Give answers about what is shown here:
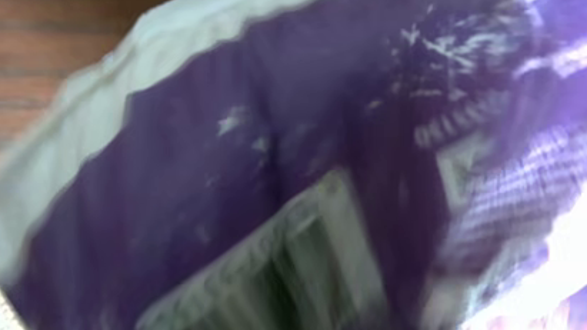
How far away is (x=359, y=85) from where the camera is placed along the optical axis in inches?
6.83

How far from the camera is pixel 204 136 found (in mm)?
160

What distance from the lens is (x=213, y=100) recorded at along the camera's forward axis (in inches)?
6.63

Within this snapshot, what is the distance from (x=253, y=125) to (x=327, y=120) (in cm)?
2.6

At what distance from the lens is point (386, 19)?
19.3cm

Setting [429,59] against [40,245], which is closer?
[40,245]

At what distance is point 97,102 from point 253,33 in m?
0.066

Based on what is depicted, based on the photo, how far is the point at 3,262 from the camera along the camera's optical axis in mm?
176

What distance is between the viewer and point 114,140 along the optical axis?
168 millimetres

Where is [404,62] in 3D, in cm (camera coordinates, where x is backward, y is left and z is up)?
(-18.3, -4.4, 4.0)

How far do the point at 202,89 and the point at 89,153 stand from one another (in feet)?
0.154

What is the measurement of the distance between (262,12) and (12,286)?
148mm

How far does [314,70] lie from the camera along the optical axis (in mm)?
175

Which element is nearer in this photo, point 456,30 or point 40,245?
point 40,245

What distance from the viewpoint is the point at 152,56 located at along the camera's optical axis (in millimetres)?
186

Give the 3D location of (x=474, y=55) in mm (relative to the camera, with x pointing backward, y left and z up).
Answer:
(-196, -77, 46)
